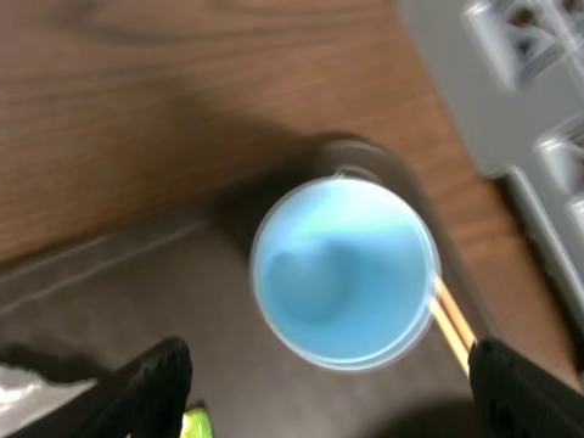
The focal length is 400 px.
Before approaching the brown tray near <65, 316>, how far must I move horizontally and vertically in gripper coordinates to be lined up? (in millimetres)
Left: 141 mm, down: 65 mm
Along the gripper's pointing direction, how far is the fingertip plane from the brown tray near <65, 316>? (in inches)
About 3.6 in
